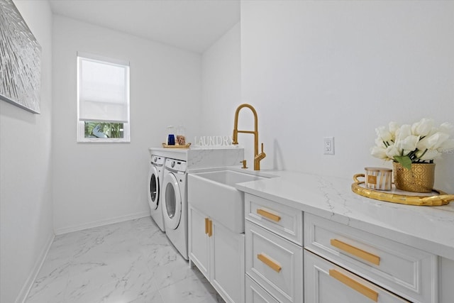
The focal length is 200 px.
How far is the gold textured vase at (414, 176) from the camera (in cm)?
82.9
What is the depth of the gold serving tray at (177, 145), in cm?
247.7
